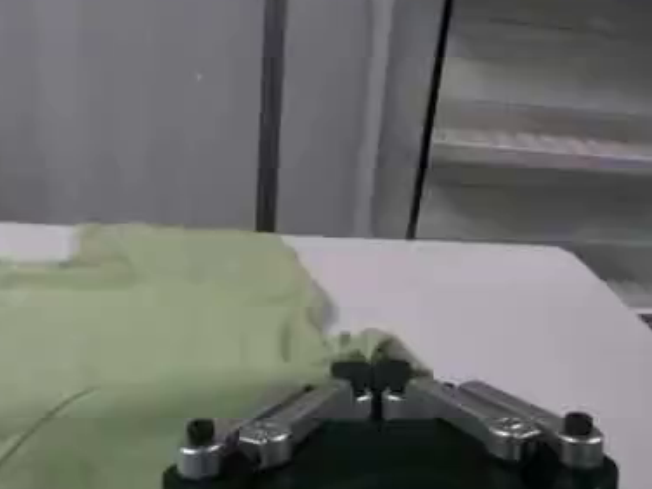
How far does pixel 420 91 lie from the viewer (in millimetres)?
1082

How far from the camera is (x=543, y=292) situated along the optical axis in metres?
0.50

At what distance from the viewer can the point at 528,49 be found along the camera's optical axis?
1.47 m

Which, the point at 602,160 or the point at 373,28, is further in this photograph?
the point at 373,28

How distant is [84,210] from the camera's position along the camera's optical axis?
1809 mm

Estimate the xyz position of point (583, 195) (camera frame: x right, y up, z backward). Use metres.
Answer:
(0.732, 0.140, -1.592)

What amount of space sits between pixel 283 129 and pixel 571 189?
859mm

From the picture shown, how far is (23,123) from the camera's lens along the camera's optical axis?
1.69 m

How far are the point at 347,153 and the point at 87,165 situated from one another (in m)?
0.78

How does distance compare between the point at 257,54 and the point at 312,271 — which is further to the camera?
the point at 257,54

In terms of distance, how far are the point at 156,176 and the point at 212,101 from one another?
0.29m

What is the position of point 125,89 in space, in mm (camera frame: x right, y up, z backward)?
(-572, 443, -1674)

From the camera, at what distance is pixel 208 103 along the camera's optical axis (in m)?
1.71

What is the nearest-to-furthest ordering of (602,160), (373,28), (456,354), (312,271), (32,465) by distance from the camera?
(32,465)
(456,354)
(312,271)
(602,160)
(373,28)

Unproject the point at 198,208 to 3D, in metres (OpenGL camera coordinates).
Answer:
(-0.399, 0.111, -1.833)

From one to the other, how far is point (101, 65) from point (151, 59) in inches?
5.48

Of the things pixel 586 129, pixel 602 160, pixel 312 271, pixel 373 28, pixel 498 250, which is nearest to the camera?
pixel 312 271

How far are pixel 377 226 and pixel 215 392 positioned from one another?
45.02 inches

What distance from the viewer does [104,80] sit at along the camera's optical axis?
1.66 metres

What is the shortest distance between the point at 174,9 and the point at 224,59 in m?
0.18

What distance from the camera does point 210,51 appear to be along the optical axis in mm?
1651

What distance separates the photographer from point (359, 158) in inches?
70.50

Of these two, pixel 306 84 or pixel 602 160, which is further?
pixel 306 84
